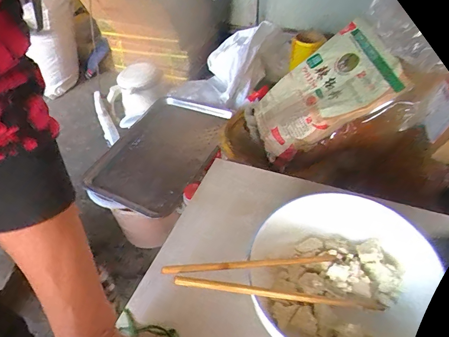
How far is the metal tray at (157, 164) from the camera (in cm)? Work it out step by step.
Opposite edges: (198, 103), (122, 205)
Real span ≈ 32.6 cm
Span in pixels = √((198 − 122)² + (205 − 103)²) = 127 px
Focal length ≈ 350 px
Depth = focal length × real span ÷ span in pixels = 350 × 32.6 ÷ 127 = 89.8 cm
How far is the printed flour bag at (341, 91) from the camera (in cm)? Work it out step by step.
Opposite edges: (264, 150), (391, 52)
Real span ≈ 32.0 cm
Span in pixels = √((391 − 264)² + (150 − 52)²) = 160 px
Depth = focal length × real span ÷ span in pixels = 350 × 32.0 ÷ 160 = 70.0 cm
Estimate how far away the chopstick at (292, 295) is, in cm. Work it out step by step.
Opposite edges: (173, 280), (384, 307)
Real span ≈ 20.7 cm
Span in pixels = √((384 − 173)² + (307 − 280)²) = 213 px
Depth = focal length × real span ÷ span in pixels = 350 × 20.7 ÷ 213 = 34.0 cm
